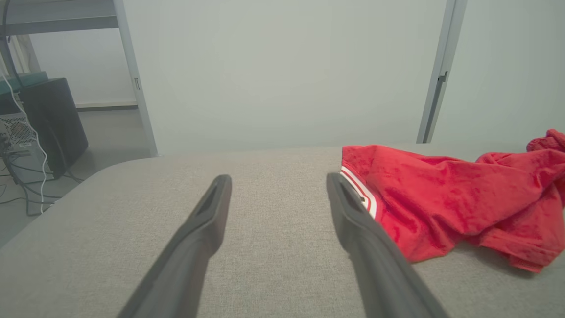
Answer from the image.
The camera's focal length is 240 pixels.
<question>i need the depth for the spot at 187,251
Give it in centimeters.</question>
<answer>Somewhere near 6.8 centimeters.</answer>
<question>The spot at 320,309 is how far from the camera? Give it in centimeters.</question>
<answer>Depth: 21.3 centimeters.</answer>
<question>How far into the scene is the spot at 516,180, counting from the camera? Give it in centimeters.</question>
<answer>I'd estimate 24.3 centimeters.</answer>
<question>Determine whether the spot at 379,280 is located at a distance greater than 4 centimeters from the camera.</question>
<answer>yep</answer>
